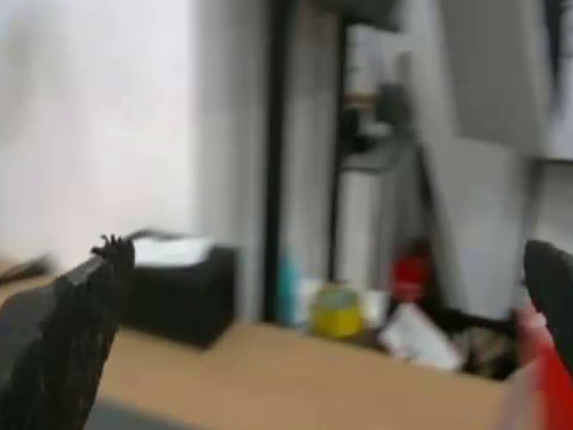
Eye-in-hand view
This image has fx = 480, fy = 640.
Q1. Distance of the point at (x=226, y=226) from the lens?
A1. 97.0 cm

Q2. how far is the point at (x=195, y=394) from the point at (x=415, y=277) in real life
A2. 256.3 cm

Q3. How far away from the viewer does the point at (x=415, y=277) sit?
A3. 302.7 cm

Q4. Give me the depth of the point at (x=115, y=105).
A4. 87.5 cm

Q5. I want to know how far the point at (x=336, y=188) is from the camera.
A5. 146.8 cm

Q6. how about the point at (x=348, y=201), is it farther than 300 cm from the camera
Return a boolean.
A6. false

